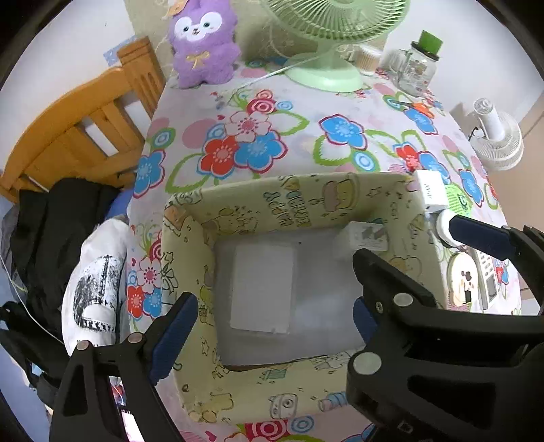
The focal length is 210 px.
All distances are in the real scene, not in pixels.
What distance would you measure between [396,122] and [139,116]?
631mm

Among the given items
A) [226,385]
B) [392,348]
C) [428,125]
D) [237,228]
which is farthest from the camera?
[428,125]

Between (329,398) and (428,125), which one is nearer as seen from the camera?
(329,398)

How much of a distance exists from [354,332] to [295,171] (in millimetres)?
202

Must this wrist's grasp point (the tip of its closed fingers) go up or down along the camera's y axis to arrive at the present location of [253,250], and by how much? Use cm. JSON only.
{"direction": "up", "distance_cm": 2.3}

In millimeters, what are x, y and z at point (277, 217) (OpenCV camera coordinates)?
(3, -17, 175)

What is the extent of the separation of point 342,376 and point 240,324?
9.3 centimetres

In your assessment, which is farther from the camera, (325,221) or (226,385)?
(325,221)

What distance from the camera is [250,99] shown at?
30.5 cm

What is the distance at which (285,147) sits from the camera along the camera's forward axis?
10.56 inches

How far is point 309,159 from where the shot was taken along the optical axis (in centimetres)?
26.2

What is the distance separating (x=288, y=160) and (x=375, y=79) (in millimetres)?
366

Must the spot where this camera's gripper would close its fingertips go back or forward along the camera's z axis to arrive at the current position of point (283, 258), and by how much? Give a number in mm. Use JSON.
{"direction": "forward", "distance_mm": 48}

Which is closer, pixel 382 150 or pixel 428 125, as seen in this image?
pixel 382 150

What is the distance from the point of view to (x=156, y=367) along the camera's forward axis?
2.47 inches

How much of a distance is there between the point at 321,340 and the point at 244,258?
113 mm

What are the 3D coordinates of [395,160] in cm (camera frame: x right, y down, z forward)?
(18.8, -11.9, 26.7)

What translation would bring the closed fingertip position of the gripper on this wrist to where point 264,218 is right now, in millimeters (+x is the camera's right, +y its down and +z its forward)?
(-8, -50, 43)

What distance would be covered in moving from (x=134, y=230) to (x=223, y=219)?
0.510 ft

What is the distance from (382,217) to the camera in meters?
0.183

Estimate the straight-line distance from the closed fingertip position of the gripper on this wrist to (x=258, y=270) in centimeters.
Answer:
4.8

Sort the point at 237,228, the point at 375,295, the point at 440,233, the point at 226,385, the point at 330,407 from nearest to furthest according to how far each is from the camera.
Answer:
the point at 375,295 < the point at 330,407 < the point at 226,385 < the point at 237,228 < the point at 440,233

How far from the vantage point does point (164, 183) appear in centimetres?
25.3

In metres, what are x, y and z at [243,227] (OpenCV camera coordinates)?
(-0.028, -0.009, 0.186)

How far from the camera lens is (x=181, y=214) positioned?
0.140 metres

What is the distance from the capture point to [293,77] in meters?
0.323

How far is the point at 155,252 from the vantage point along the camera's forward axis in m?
0.223
